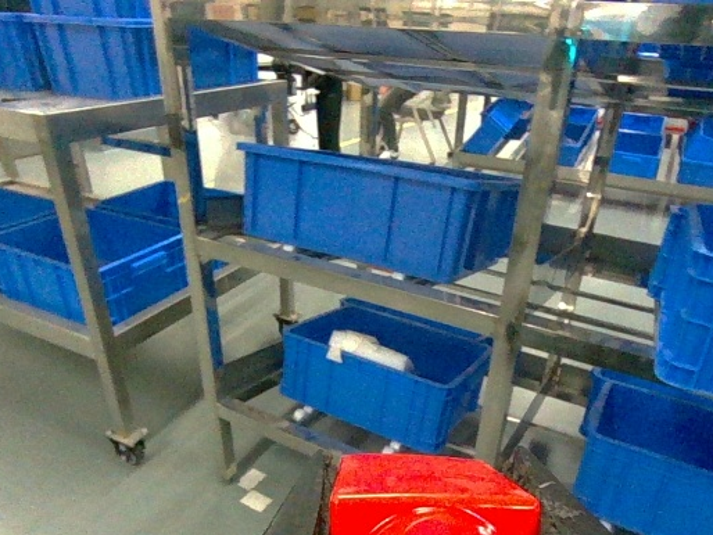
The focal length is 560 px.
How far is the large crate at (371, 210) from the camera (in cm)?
97.2
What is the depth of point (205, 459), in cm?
153.1
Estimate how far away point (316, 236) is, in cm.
103.9
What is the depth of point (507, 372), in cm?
90.1
